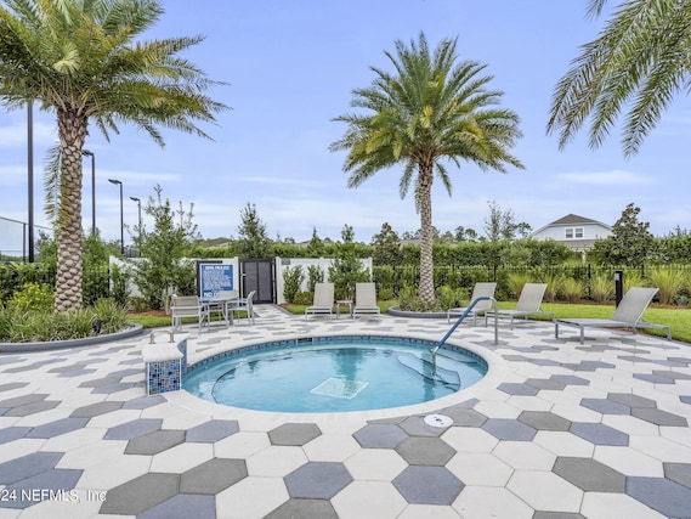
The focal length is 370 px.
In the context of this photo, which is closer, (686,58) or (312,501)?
(312,501)

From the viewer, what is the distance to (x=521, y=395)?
4.10 metres

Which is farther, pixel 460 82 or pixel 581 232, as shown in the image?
pixel 581 232

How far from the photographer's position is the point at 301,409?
4.87 metres

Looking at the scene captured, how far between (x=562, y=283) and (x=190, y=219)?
14.1 meters

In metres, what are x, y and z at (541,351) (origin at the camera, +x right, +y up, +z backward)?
(3.34, -1.57, -6.19)

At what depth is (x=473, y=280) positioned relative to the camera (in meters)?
15.7

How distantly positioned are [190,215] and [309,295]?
5431mm

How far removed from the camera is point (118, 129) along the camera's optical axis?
11.9 meters

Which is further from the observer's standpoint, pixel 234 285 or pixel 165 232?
pixel 234 285

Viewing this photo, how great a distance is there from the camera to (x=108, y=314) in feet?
28.6

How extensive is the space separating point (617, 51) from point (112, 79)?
32.1 ft

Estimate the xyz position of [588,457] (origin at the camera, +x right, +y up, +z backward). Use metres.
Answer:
(1.82, -1.48, -2.70)

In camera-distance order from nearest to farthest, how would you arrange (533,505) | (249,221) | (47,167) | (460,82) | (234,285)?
1. (533,505)
2. (47,167)
3. (460,82)
4. (234,285)
5. (249,221)

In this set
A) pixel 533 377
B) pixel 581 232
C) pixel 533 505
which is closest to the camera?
pixel 533 505

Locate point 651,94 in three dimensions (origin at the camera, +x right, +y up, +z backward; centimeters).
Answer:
(535, 288, -625)

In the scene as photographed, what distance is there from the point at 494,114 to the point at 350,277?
277 inches

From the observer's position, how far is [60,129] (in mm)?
8601

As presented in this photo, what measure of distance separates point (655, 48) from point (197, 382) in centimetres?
892

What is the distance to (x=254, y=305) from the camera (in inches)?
622

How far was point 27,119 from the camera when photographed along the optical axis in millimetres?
11502

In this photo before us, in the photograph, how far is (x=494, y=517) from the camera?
81.2 inches

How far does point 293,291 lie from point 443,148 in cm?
837
